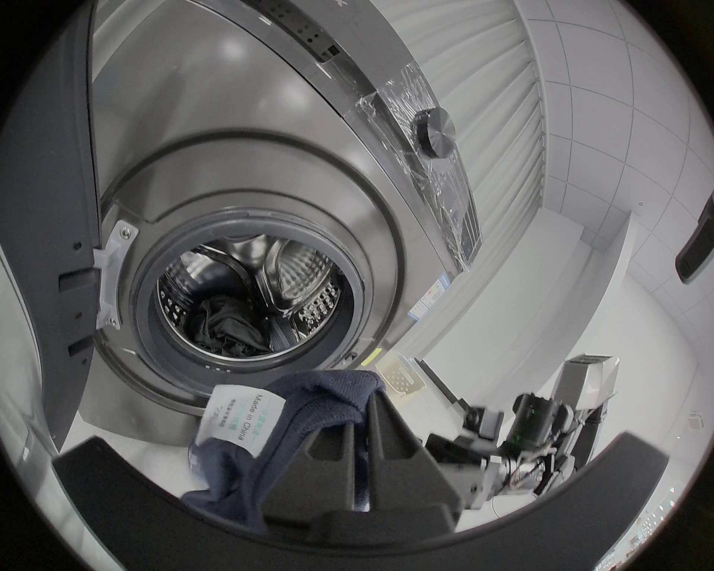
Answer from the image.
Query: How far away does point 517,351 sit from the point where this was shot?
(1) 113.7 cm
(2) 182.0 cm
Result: (2) 182.0 cm
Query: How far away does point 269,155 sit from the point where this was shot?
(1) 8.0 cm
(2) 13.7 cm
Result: (2) 13.7 cm
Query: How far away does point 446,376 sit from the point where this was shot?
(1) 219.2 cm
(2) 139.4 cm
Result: (1) 219.2 cm
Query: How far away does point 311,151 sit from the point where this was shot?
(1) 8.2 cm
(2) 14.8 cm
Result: (2) 14.8 cm
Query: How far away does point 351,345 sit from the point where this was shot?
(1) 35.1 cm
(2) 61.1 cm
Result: (1) 35.1 cm
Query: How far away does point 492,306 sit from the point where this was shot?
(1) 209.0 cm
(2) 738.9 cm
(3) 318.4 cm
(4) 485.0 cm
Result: (1) 209.0 cm
